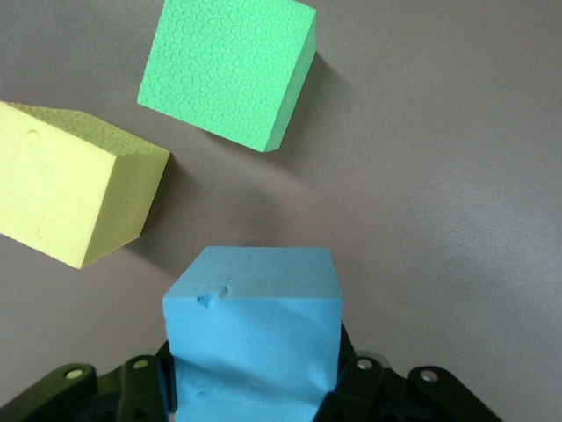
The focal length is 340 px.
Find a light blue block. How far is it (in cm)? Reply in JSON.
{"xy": [252, 314], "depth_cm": 11.1}
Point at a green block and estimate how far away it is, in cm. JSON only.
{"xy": [229, 63], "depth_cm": 14.0}
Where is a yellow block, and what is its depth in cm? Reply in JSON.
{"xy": [81, 178], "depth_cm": 15.9}
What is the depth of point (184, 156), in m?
0.211
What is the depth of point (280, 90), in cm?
14.1
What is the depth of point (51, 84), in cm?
20.8
